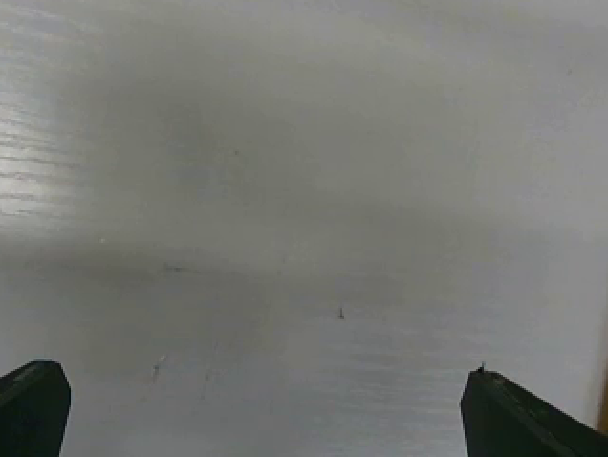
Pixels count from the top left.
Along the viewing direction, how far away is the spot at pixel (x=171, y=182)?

185 mm

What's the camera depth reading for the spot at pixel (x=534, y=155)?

209 mm

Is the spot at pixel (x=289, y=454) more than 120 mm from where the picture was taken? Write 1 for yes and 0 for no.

1

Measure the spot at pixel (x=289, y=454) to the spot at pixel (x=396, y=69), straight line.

105 mm

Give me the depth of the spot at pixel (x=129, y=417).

187 mm

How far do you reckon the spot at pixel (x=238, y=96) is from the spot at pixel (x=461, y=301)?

82 mm

